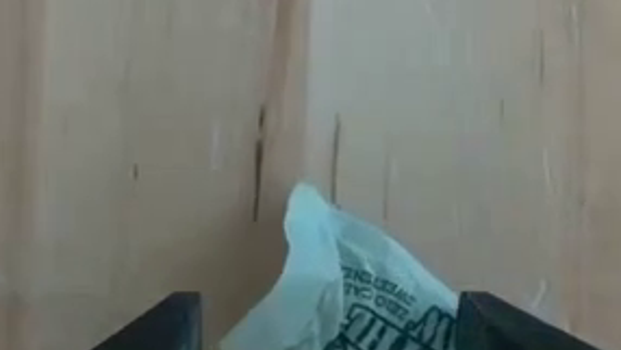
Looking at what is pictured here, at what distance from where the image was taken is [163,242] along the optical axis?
0.371ft

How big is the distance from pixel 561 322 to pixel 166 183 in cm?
6.8

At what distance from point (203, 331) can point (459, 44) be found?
63 mm

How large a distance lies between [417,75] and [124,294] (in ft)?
0.195

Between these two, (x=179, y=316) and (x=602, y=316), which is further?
(x=602, y=316)

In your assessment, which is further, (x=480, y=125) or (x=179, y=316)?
(x=480, y=125)

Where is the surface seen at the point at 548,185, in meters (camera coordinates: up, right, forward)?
(-0.002, 0.039, 0.118)

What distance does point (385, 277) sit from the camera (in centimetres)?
10.8

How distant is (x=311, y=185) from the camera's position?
114 millimetres

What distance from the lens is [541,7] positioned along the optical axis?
0.398 feet

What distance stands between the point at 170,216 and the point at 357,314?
0.034 metres

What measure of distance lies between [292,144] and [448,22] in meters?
0.033

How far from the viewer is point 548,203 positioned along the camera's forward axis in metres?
0.118

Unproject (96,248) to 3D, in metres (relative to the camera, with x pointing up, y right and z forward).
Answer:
(-0.012, -0.034, 0.112)

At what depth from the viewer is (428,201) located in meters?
0.116

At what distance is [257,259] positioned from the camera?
114 mm

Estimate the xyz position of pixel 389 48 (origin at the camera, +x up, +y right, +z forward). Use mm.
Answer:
(21, 13, 119)

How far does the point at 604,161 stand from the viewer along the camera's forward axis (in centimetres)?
11.9

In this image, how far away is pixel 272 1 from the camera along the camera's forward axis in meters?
0.119
